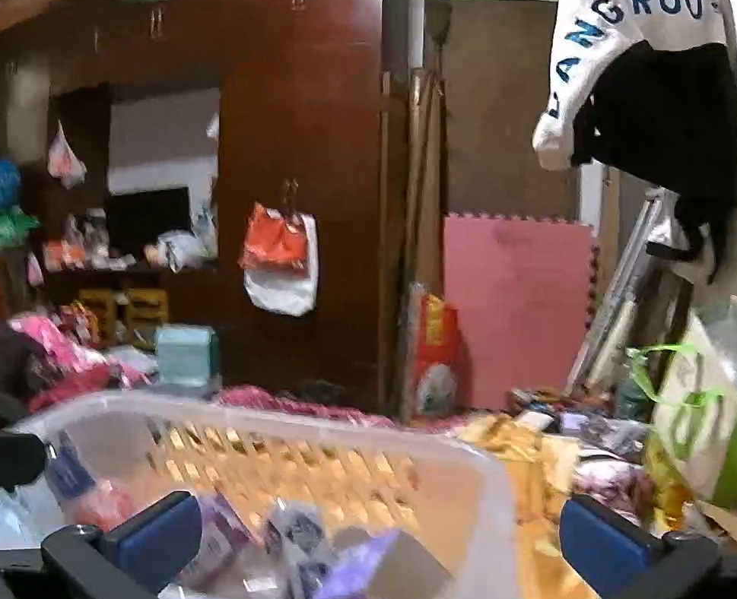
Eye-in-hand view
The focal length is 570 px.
the depth at the surface at (513, 455)? Reply in plain English.
Answer:
Roughly 3.4 ft.
Is the camera more than 1.3 ft away from the surface at (672, 403)?
Answer:
Yes
Depth to the surface at (271, 356), please. Reply in plain English.
Answer:
Close to 8.4 ft.
What's the camera's distance to the surface at (185, 369)? Reply in plain English.
Answer:
Depth: 8.2 ft.
